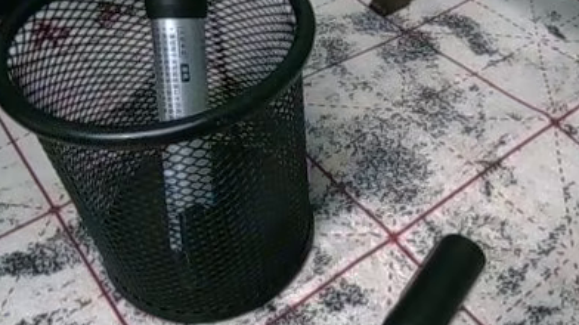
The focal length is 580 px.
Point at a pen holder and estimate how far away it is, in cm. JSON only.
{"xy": [71, 68], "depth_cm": 19.7}
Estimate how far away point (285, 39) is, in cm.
18.8
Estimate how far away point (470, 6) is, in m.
0.339
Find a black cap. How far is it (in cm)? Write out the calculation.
Pixel: (432, 297)
Opposite edges: (414, 277), (459, 306)
Span in pixels = √((459 - 414)² + (306 - 277)²) = 54 px
True span ≈ 1.8 cm
Depth = focal length · true span / span in pixels = 580 · 1.8 / 54 = 19.3 cm
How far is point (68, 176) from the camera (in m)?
0.158
